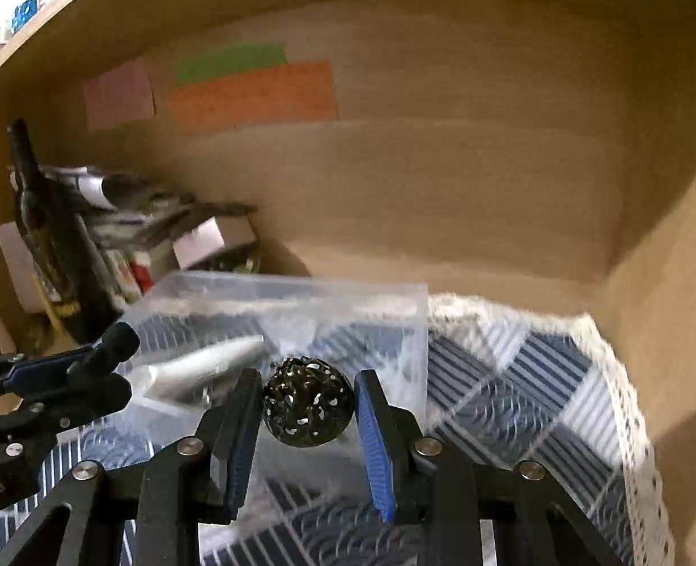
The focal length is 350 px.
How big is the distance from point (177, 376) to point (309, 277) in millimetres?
217

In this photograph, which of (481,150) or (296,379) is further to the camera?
(481,150)

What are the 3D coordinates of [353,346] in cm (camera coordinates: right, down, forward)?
(0.6, 6.1, 33.4)

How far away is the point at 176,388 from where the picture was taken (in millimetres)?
258

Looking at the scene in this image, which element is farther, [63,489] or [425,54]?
[425,54]

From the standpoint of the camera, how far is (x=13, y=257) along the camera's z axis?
320mm

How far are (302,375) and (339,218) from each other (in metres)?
0.299

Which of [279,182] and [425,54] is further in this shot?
[279,182]

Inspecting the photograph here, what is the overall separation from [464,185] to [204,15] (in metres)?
0.325

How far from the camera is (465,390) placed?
27.8 centimetres

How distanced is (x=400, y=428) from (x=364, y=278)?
339 mm

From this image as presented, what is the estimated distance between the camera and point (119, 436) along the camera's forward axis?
230 millimetres

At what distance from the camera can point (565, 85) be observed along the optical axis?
0.246 metres

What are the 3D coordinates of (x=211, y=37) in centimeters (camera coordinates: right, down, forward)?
(-14.1, -27.6, 29.6)

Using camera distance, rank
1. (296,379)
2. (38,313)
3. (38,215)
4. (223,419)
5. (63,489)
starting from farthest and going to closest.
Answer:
(38,313) > (38,215) > (296,379) > (223,419) > (63,489)

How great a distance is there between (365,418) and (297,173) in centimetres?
32.5

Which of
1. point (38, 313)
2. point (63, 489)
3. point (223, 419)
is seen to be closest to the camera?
point (63, 489)

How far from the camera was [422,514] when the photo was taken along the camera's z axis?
6.1 cm

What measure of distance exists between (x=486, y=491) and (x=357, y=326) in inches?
11.46

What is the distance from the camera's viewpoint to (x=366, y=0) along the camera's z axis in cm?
25.1

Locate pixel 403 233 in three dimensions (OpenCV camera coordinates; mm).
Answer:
(62, -54, 380)

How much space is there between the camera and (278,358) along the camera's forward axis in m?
0.322

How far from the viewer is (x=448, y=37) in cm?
25.6
